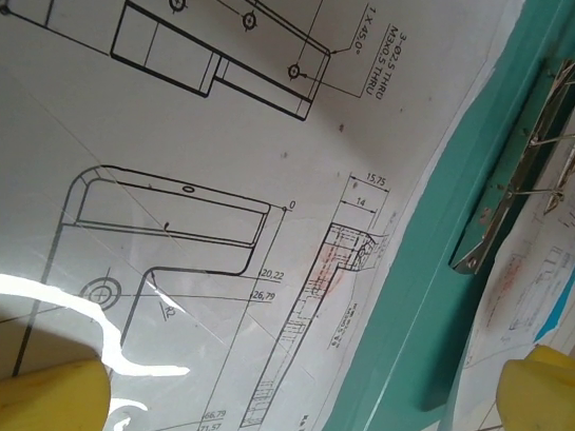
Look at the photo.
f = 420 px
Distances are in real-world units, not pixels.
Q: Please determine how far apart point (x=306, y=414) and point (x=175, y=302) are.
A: roughly 3.5 in
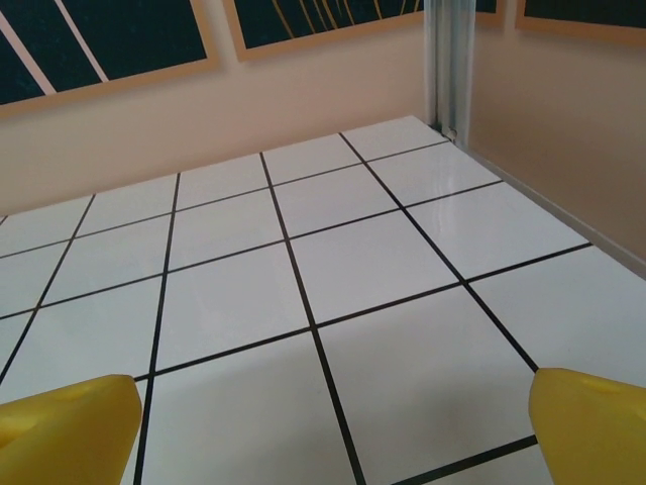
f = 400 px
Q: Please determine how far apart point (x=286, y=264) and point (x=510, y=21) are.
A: roughly 12.8 in
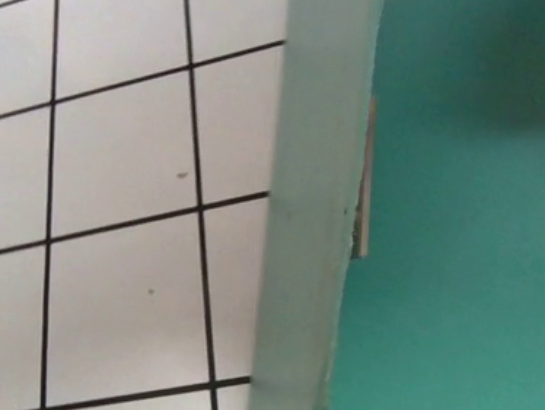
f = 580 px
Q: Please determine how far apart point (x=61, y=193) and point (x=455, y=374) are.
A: roughly 10.1 in
